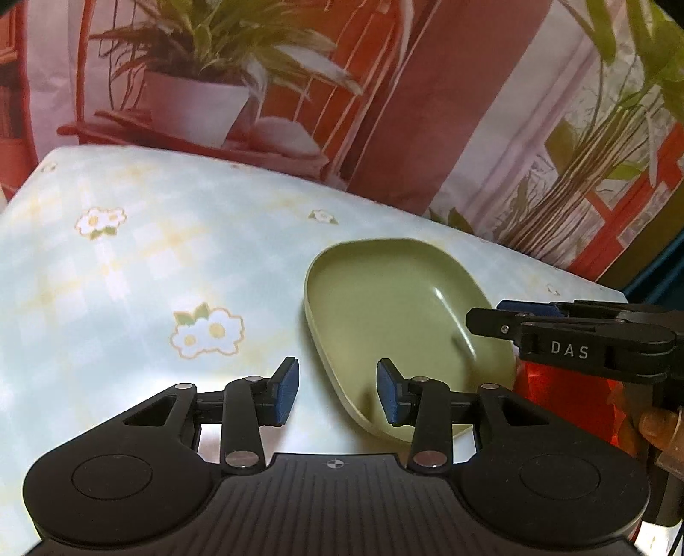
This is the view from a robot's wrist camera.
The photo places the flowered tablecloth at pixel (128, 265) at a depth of 19.3cm.
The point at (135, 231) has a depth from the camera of 21.2cm.
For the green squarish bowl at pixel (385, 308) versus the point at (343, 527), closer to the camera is the point at (343, 527).
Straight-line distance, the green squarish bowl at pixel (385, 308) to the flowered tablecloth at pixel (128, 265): 18.7cm.
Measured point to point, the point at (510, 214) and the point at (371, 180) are 21.1cm apart.
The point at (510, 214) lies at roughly 40.7cm from the camera.
